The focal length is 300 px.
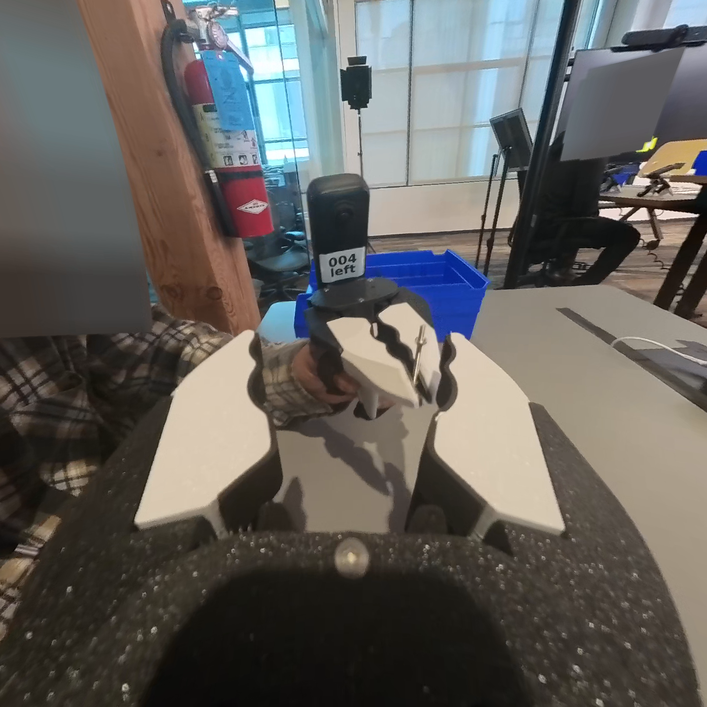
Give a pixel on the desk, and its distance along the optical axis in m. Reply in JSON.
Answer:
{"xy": [573, 382], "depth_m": 0.383}

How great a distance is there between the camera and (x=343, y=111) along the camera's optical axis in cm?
393.4

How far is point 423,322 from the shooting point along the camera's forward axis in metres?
0.198

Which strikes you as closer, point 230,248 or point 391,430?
point 391,430

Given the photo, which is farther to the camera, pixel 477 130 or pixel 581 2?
pixel 477 130

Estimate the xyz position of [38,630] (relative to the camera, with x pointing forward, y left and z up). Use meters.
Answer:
(0.044, 0.047, -0.041)

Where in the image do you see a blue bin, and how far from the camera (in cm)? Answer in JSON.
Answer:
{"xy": [451, 291], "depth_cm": 42.7}

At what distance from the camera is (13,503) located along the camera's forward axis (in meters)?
0.254

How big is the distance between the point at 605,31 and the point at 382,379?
240.95 inches

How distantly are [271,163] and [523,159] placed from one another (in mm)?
3648

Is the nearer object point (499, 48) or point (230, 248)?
point (230, 248)

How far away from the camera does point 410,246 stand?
4.281 meters

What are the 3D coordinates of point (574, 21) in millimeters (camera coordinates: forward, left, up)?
(840, -627, 940)

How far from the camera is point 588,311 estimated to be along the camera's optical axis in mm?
556

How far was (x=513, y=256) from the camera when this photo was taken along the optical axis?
1187 mm

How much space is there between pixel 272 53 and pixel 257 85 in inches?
14.92

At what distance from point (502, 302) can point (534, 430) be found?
609 mm

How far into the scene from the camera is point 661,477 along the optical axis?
0.266 meters

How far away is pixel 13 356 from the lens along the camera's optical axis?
26.4cm
